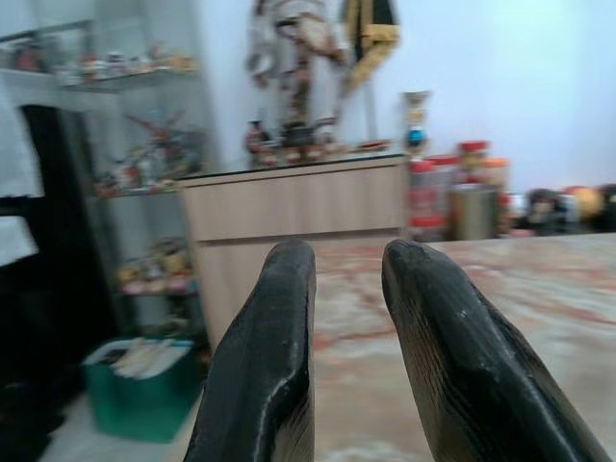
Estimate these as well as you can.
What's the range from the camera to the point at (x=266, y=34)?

115.4 centimeters

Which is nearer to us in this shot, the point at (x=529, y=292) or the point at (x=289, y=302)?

the point at (x=289, y=302)

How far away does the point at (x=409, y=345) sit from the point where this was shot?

8.5 centimeters

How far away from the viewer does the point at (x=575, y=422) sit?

5.7 centimeters

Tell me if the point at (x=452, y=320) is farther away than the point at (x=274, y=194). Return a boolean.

false

